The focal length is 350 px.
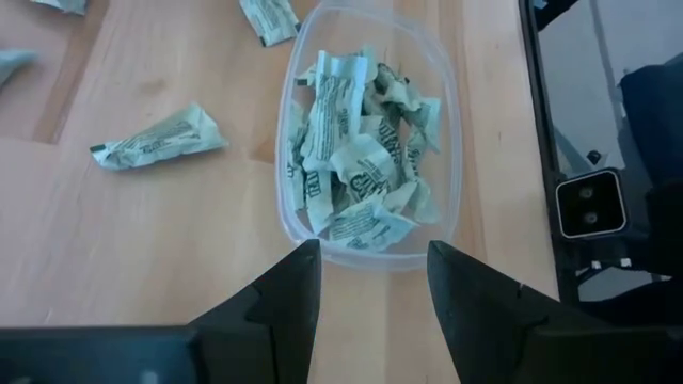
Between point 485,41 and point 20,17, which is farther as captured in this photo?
point 485,41

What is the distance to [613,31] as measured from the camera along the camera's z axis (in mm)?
2006

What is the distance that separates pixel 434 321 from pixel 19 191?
221 millimetres

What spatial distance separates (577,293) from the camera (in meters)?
0.26

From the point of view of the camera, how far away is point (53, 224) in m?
0.15

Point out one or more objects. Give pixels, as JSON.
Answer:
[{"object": "clear bin", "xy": [368, 140]}]

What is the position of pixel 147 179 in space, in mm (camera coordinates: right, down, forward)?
(-99, -8, 173)

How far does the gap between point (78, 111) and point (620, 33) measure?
2.73 m

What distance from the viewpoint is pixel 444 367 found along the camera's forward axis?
0.20m

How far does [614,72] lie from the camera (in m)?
1.88

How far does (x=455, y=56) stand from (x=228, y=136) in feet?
0.65

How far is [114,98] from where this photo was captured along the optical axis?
7.01 inches

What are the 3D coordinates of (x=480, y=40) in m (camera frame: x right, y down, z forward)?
(0.120, -0.136, 0.301)

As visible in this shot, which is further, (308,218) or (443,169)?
(443,169)

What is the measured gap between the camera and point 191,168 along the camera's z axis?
0.18m

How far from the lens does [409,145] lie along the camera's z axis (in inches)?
7.60

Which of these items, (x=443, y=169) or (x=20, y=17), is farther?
(x=443, y=169)

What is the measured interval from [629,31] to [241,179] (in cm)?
275.9
